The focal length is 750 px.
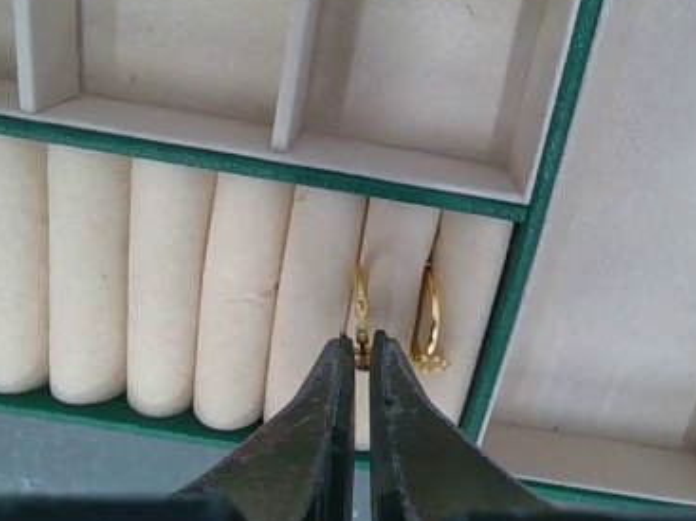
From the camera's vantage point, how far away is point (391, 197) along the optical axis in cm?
14.1

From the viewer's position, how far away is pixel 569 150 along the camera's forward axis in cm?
15.5

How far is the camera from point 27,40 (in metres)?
0.136

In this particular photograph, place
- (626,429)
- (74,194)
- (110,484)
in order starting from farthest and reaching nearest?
(110,484), (626,429), (74,194)

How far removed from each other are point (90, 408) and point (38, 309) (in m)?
0.026

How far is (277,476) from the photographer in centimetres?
8.1

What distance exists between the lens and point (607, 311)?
17.0cm

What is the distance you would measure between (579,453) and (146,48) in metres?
0.136

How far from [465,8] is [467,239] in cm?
4.5

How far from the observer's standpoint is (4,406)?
171 millimetres

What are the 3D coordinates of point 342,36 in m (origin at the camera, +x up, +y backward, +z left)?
(0.044, -0.147, 0.001)

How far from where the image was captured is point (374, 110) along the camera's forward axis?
15.2 centimetres

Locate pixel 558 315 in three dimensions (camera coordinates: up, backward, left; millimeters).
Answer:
(-13, -171, -49)

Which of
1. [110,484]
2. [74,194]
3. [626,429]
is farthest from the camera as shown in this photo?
[110,484]

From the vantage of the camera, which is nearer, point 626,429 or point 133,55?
point 133,55

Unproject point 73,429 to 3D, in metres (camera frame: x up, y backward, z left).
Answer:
(-0.045, -0.201, 0.073)

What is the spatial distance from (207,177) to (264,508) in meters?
0.090

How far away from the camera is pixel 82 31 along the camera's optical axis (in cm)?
15.1

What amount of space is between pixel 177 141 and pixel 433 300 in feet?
0.195

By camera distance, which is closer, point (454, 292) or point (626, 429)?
point (454, 292)

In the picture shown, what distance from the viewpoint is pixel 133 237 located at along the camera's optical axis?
15.5cm
